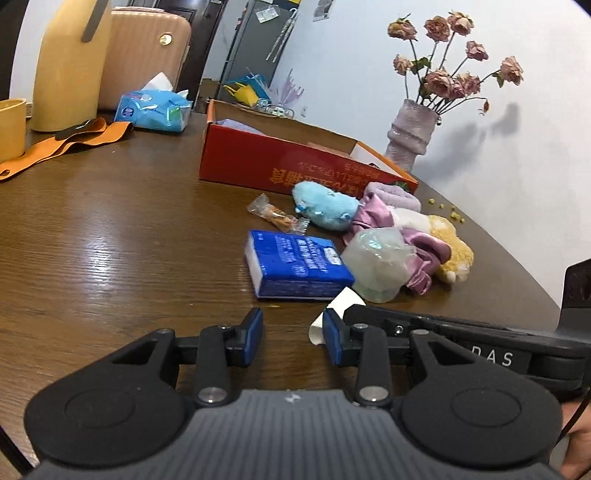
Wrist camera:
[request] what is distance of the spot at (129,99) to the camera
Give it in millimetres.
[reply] 365mm
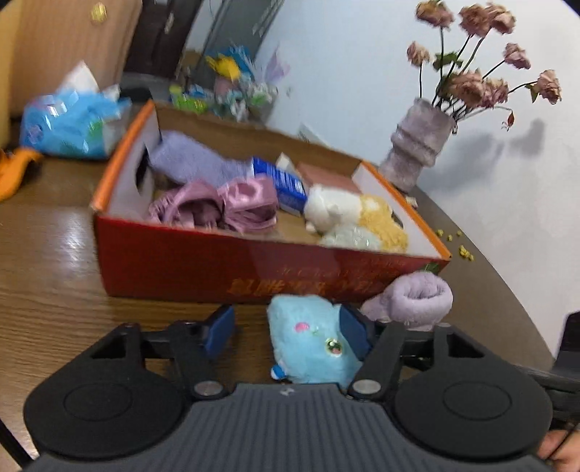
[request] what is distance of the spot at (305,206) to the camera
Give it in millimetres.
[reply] 304mm
